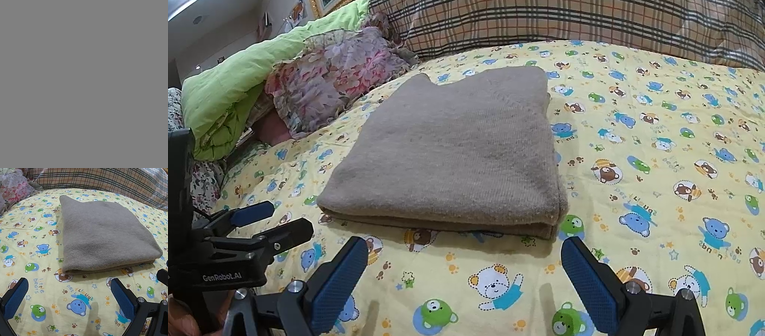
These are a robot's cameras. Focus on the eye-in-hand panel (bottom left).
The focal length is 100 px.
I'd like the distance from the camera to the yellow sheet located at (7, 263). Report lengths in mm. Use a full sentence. The camera sees the yellow sheet located at (7, 263) at a depth of 149 millimeters.
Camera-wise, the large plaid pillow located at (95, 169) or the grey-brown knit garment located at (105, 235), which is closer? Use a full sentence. Measured from the camera, the closer of the large plaid pillow located at (95, 169) and the grey-brown knit garment located at (105, 235) is the grey-brown knit garment.
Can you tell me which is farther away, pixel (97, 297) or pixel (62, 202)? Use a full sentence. Measured from the camera, the farther of pixel (97, 297) and pixel (62, 202) is pixel (62, 202).
